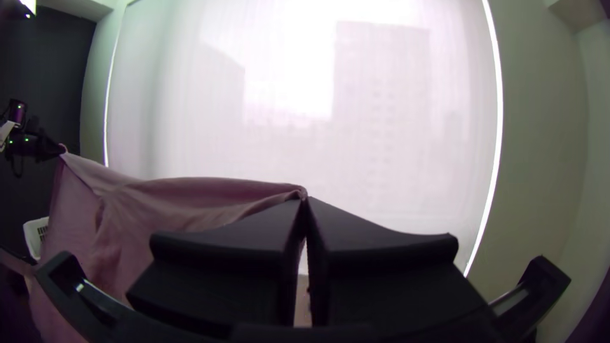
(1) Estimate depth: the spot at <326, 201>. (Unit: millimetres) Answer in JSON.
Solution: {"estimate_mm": 670}
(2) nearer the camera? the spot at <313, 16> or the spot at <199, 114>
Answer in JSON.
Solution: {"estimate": "spot at <313, 16>"}
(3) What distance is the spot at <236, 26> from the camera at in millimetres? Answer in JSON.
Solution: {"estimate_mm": 686}
